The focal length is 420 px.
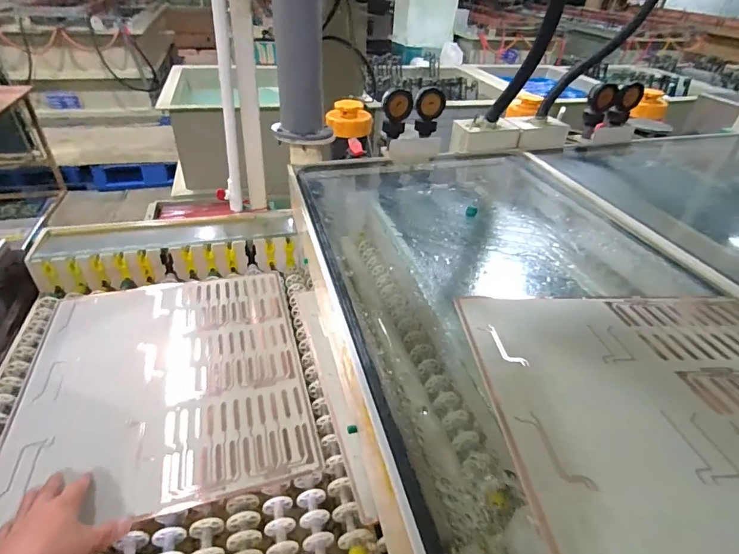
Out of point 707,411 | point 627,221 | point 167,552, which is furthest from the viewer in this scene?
point 627,221

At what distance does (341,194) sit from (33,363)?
0.72m

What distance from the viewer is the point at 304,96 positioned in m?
1.03

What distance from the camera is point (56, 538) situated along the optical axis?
1.417 ft

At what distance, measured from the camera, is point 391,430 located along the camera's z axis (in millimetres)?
445

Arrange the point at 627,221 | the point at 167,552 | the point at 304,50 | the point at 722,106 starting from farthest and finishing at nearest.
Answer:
1. the point at 722,106
2. the point at 304,50
3. the point at 627,221
4. the point at 167,552

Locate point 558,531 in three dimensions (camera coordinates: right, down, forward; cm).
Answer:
(14.3, 19.2, 31.4)

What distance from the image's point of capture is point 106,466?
57.2 centimetres

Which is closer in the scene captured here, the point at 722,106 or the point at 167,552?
the point at 167,552

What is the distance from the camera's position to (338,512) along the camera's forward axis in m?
0.56

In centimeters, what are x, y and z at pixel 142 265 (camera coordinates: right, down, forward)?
(-50.7, -2.5, 92.8)

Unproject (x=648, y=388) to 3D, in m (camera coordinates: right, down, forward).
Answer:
(0.305, 0.121, 0.454)

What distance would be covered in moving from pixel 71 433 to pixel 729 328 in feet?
3.07

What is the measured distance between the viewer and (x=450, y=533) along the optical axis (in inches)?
19.13

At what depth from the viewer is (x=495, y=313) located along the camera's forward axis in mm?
580

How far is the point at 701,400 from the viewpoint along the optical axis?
1.438 ft

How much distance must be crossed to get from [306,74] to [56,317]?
2.472ft

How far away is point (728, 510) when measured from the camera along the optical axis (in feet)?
1.07

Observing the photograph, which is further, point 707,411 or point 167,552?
point 167,552

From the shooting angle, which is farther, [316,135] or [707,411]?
[316,135]

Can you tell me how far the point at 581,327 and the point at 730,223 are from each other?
2.749ft

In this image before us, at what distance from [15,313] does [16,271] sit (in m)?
0.09

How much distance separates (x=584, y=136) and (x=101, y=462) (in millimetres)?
1425
